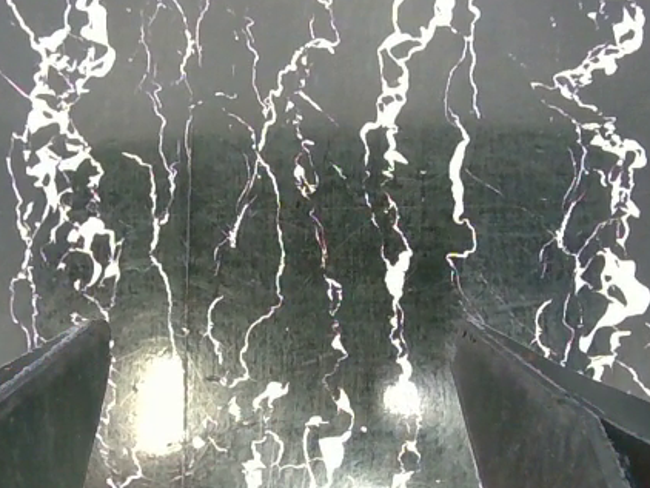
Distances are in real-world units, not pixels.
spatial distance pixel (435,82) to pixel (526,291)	0.134 metres.
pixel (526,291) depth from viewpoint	0.350 metres.
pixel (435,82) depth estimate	0.366 metres.
